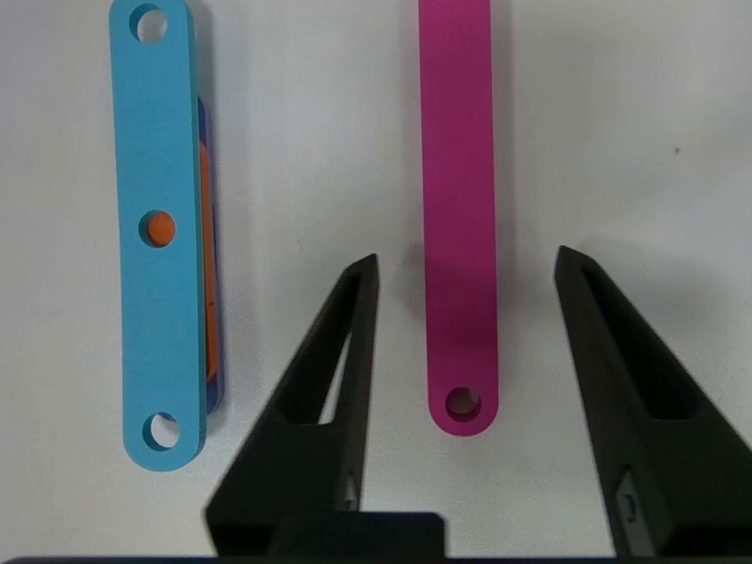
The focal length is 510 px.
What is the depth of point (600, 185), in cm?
13.1
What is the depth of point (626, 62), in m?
0.130
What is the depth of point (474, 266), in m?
0.127
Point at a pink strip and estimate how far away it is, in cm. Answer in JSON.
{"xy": [453, 59], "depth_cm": 12.6}
